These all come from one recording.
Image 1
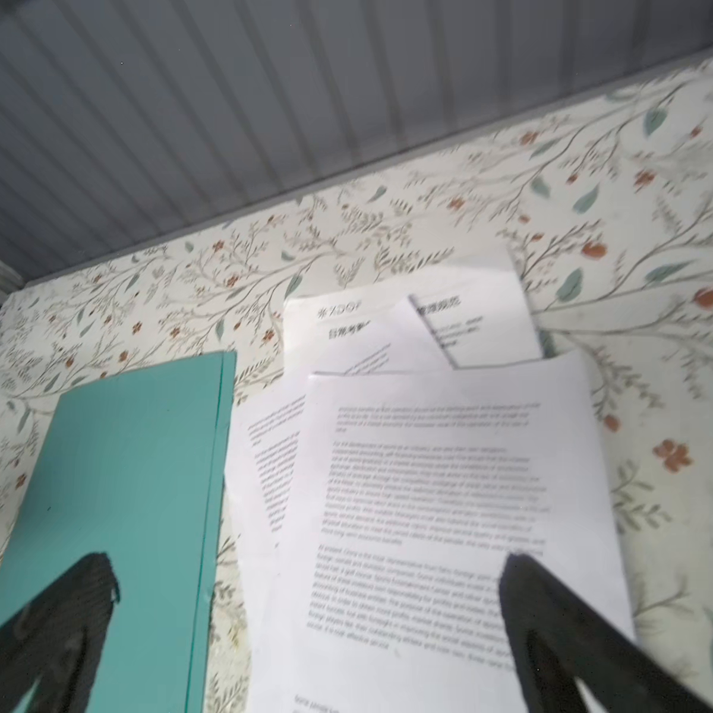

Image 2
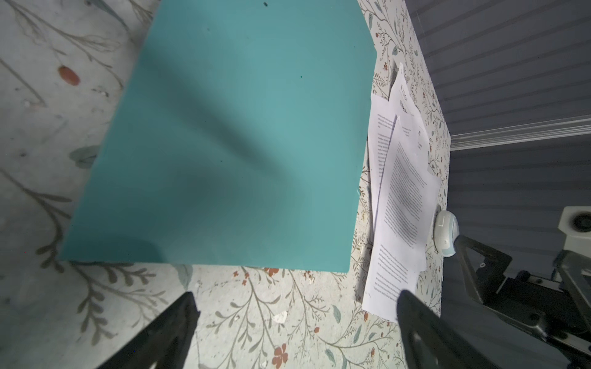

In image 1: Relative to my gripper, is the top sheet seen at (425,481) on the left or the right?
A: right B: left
A
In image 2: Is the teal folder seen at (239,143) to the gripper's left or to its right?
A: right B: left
B
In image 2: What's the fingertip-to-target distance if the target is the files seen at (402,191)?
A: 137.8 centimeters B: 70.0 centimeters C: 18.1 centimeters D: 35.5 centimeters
D
